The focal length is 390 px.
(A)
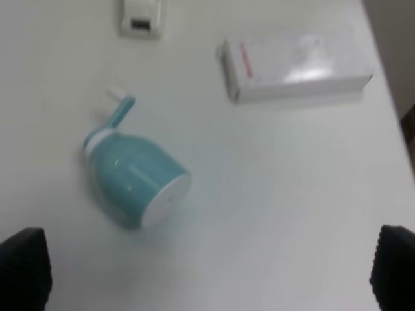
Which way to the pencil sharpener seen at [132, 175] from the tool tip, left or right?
Left.
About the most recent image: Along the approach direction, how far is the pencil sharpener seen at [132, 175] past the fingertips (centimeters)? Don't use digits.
Seventeen centimetres.
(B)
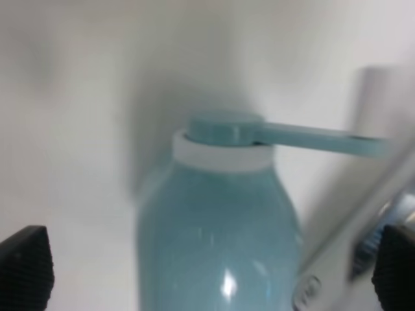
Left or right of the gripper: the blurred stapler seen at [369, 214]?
Right.
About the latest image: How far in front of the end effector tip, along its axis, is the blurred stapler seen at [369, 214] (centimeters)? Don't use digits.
Seven centimetres.
